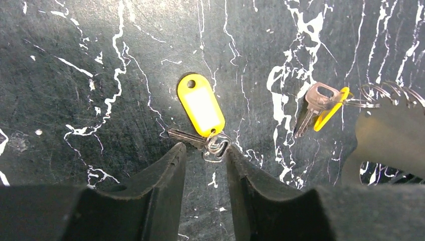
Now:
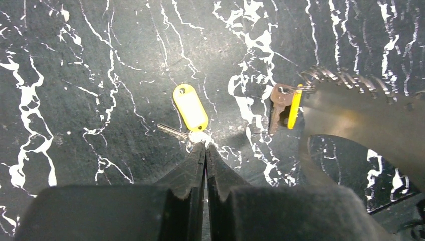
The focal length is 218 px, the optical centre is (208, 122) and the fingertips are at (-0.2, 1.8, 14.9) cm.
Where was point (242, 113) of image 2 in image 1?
[275, 112]
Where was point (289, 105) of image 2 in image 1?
[328, 110]
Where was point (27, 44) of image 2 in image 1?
out of view
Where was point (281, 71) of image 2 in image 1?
[321, 66]
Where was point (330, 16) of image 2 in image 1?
[379, 8]
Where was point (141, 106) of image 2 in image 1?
[158, 97]
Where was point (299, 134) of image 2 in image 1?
[318, 137]
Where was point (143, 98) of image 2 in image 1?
[163, 85]
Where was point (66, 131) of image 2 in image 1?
[34, 130]
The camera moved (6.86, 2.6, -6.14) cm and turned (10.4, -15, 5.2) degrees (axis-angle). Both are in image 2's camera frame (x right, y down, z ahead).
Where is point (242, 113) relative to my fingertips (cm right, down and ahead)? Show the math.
Same point in image 1: (275, 112)
Lens distortion: small
Corrected for the turn = (275, 112) rotated by (-10.4, 15, -5.2) degrees = (346, 143)
Disparity in x = 346 - 242 = 104 px
Pixels from centre = 346 - 208 = 138 px
Depth = (focal length * move right - pixels from centre * move ahead) / disparity = (218 * 6.86 - 138 * (-6.14)) / 104 = (1495.48 - (-847.32)) / 104 = 2342.8 / 104 = 22.5 cm
Right of the camera = (x - centre x) * depth / focal length = (242 - 208) * 22.5 / 218 = 3.5 cm
Down from the camera = (y - centre y) * depth / focal length = (113 - 122) * 22.5 / 218 = -0.9 cm
Offset = (right, down, depth) - fingertips = (3.5, -0.9, 22.5) - (-0.2, 1.8, 14.9) = (3.7, -2.7, 7.6) cm
Is that point where the fingertips would close? no
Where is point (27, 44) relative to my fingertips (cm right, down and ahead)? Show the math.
Same point in image 1: out of view, so can't triangulate
Estimated depth ~ 18.0 cm
Right of the camera ~ -15.2 cm
Down from the camera ~ -6.6 cm
Offset = (right, down, depth) - fingertips = (-15.2, -6.6, 18.0) - (-0.2, 1.8, 14.9) = (-15.0, -8.4, 3.1) cm
Is that point where the fingertips would close? no
